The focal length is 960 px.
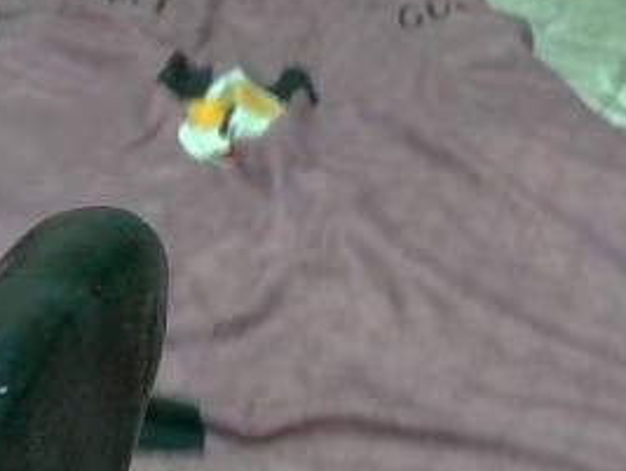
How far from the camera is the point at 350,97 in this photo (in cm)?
66.8

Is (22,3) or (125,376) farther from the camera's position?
(22,3)

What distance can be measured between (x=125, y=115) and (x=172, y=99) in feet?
0.114

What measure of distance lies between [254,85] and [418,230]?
0.219 metres

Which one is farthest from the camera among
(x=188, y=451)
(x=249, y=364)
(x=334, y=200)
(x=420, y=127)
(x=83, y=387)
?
(x=420, y=127)

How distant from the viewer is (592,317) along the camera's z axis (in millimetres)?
452

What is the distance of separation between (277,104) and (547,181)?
20.2cm

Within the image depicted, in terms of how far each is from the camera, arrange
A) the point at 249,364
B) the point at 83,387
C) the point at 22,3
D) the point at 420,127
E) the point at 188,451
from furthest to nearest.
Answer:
the point at 22,3 → the point at 420,127 → the point at 249,364 → the point at 188,451 → the point at 83,387

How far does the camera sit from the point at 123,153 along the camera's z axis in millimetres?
615

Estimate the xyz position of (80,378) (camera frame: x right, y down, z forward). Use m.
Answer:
(-0.018, 0.011, 0.079)

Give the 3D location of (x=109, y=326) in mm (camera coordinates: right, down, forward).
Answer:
(-18, 8, 85)

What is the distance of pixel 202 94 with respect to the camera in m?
0.668

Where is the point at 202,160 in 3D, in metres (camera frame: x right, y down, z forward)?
(-0.068, -0.047, 0.604)

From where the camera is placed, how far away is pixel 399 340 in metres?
0.446

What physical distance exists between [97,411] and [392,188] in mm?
481

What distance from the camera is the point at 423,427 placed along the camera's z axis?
39.7 centimetres

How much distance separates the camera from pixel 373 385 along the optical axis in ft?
1.380

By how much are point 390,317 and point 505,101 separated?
0.830ft

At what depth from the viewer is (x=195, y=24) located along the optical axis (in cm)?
77.4

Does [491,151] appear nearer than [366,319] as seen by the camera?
No

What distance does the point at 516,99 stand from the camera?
0.655 m

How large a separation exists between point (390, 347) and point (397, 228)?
0.096 meters
